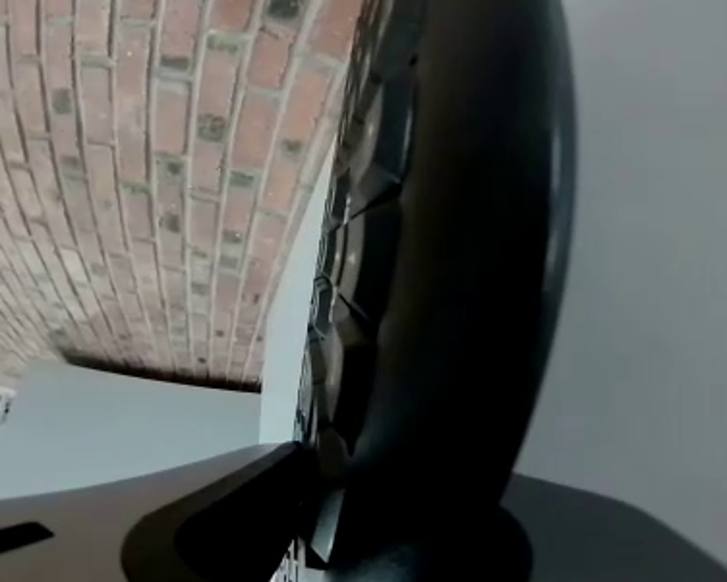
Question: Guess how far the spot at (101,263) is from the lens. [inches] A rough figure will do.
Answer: 20 in.

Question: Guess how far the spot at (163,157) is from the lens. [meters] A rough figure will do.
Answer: 0.37 m.

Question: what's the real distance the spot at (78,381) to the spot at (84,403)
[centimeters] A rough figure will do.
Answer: 8 cm.

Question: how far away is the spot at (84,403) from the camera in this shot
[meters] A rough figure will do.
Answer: 0.64 m.

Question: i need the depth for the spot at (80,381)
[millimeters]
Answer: 669 mm.

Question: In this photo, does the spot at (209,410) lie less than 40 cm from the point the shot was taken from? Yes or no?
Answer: No.

